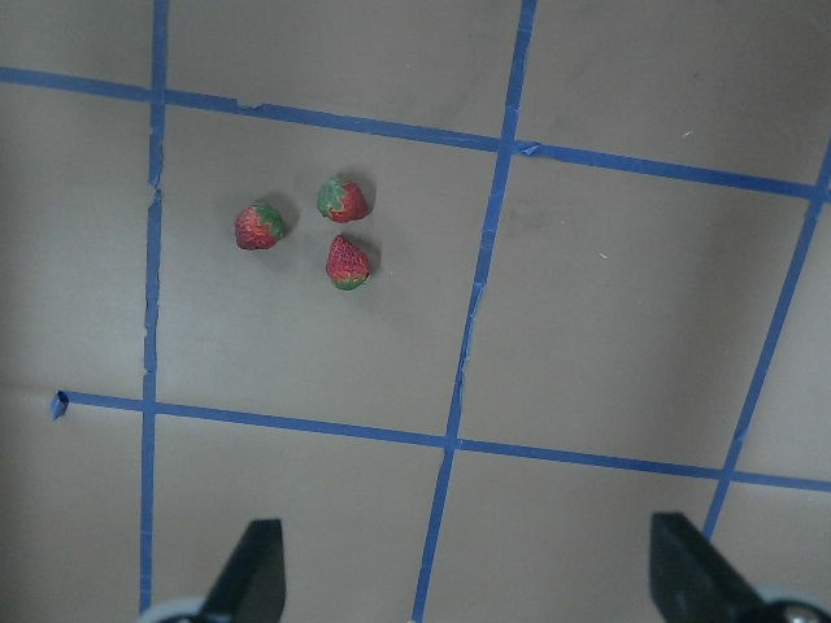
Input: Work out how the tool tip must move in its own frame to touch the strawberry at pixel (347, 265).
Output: 6.4 cm to the left, 6.4 cm up and 27.0 cm forward.
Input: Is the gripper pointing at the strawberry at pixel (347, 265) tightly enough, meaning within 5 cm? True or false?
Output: False.
